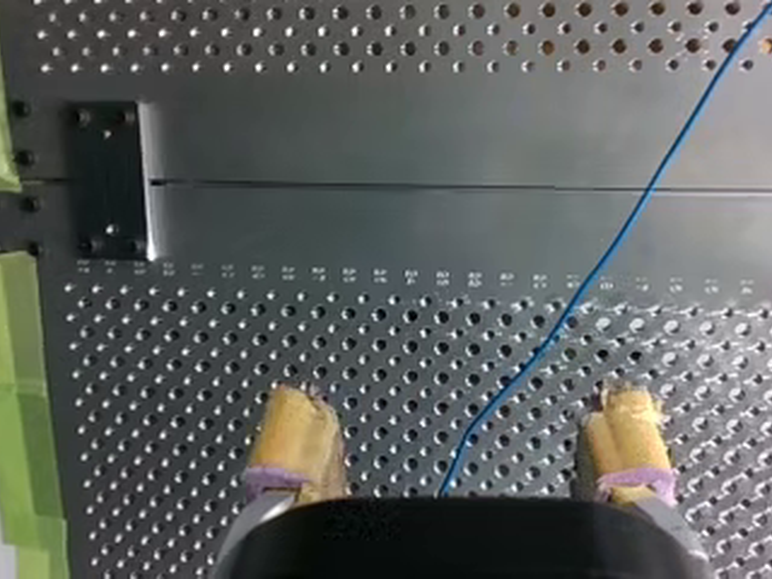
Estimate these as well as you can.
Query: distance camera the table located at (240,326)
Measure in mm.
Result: Around 472mm
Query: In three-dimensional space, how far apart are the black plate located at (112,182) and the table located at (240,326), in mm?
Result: Around 120mm
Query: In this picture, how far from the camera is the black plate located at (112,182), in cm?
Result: Around 45.9cm
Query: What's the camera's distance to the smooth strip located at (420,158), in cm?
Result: Around 43.5cm
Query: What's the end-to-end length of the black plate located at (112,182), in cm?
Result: Around 9.7cm
